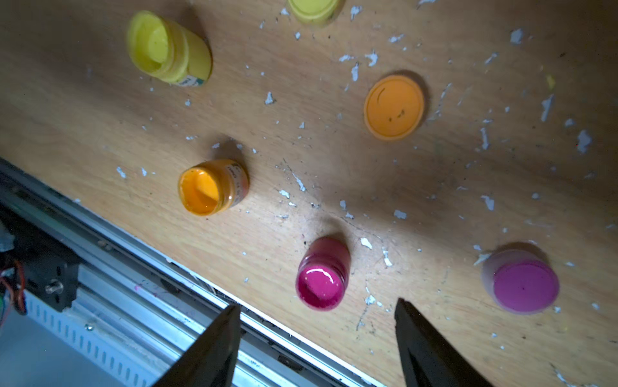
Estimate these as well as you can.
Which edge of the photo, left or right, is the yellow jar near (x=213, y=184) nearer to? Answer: left
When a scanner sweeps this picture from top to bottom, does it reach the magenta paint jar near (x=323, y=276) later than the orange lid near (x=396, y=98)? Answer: yes
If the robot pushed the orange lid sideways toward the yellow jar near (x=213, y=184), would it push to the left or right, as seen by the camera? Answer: left
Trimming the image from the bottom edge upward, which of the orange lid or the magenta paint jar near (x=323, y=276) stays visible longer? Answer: the orange lid
